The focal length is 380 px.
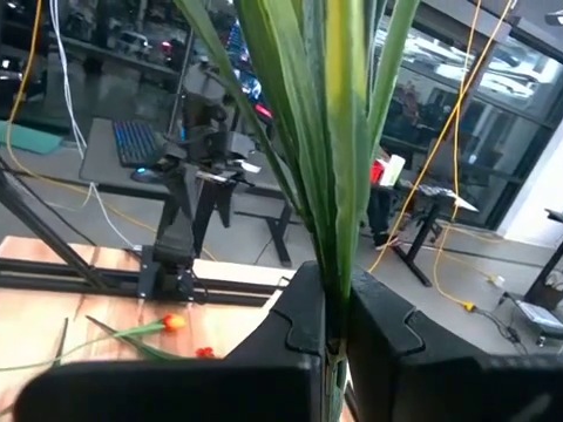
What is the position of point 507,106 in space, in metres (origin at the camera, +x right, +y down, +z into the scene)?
(2.712, -1.260, 4.381)

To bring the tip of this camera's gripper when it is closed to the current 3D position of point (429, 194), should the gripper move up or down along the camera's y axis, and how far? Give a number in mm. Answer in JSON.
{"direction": "up", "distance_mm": 146}

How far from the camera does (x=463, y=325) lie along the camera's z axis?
9.075 feet

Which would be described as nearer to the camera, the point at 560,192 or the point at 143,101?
the point at 143,101

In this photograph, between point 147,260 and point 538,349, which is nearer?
point 147,260

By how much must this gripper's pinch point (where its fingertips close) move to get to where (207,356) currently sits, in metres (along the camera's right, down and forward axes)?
(-0.166, 0.277, 0.665)

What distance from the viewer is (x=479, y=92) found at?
13.780 ft

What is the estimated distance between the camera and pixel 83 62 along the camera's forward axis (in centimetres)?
331.7

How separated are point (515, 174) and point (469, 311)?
110.10 inches

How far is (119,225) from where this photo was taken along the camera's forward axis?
266.9 cm

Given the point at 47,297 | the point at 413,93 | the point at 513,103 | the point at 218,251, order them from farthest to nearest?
the point at 513,103 > the point at 413,93 > the point at 218,251 > the point at 47,297

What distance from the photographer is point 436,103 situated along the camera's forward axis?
398.0cm

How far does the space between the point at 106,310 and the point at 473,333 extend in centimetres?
268.9

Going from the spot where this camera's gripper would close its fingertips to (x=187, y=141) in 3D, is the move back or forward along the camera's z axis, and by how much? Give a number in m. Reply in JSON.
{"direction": "forward", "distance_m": 0.486}

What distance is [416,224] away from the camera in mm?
4022

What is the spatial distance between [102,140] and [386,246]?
2688mm

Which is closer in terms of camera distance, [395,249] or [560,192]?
[395,249]

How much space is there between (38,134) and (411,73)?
3.526 meters

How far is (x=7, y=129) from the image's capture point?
128.69 inches

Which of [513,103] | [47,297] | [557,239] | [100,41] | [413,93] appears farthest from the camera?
[557,239]

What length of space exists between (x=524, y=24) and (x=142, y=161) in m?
4.243

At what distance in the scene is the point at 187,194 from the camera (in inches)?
23.23

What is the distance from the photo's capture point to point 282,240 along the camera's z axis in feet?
9.878

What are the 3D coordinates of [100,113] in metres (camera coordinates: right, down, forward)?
(-1.639, -0.888, 3.512)

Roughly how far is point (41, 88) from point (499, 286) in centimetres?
457.2

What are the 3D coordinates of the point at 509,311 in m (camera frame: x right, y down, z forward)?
(1.985, 0.874, 3.174)

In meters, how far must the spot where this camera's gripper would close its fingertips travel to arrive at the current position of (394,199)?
3.202
